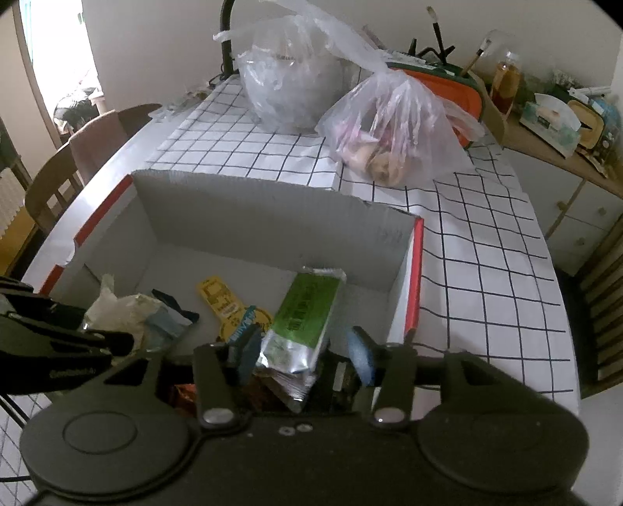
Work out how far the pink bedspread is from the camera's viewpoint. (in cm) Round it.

Not in the image.

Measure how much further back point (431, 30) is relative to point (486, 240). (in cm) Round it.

19

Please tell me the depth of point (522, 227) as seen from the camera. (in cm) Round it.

34

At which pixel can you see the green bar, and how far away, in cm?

(304, 315), 23 cm

